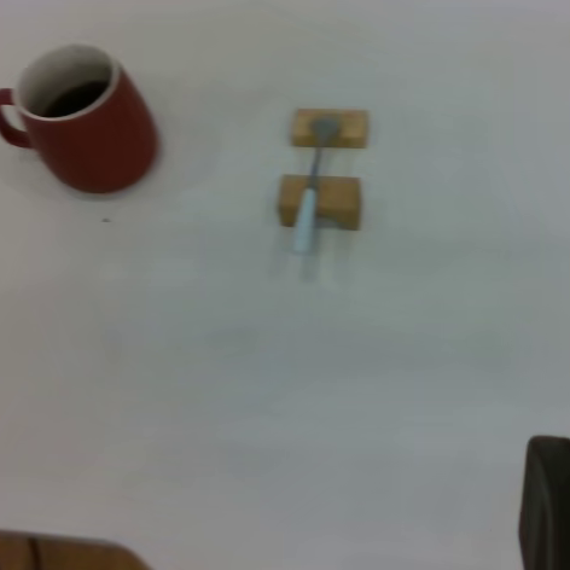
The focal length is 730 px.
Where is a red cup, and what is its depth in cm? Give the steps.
Location: (99, 146)
Opposite edges: (40, 155), (133, 85)
Span in the image = sqrt((133 - 40)^2 + (155 - 85)^2) = 116 px
Real span: about 8.6 cm
Distance from the camera = focal length * real span / span in the image = 730 * 8.6 / 116 = 54.1 cm
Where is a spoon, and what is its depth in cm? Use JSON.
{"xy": [325, 126], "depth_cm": 58.5}
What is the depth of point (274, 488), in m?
0.463
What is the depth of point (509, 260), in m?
0.534
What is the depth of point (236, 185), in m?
0.583
